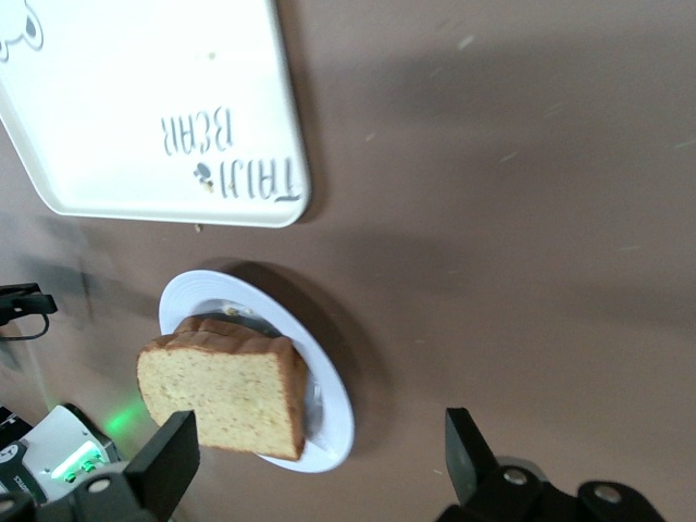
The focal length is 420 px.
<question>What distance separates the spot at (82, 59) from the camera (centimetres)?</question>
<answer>About 34.9cm.</answer>
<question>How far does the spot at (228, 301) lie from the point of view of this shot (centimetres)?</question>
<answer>About 36.4cm.</answer>
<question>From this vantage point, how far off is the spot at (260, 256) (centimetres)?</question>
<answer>About 35.0cm.</answer>
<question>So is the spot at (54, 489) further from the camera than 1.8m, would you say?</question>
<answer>No.</answer>
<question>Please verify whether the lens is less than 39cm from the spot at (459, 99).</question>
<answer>Yes.</answer>
